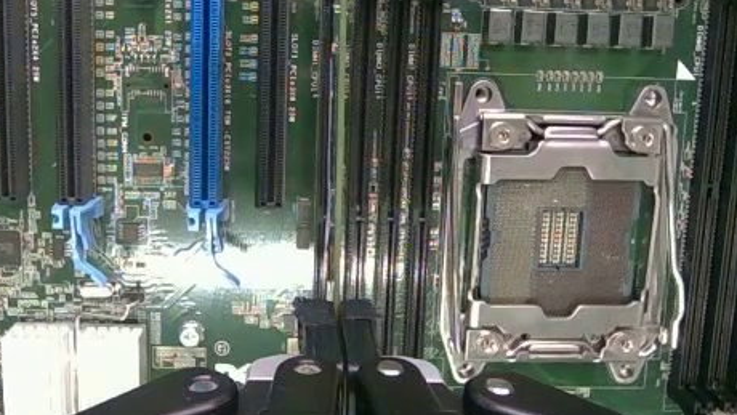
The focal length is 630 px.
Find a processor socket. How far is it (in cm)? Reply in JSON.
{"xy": [558, 199], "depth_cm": 20.6}
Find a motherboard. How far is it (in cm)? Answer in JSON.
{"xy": [249, 44], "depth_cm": 20.0}
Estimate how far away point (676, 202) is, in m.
0.210
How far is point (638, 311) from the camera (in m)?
0.210
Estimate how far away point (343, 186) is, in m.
0.205
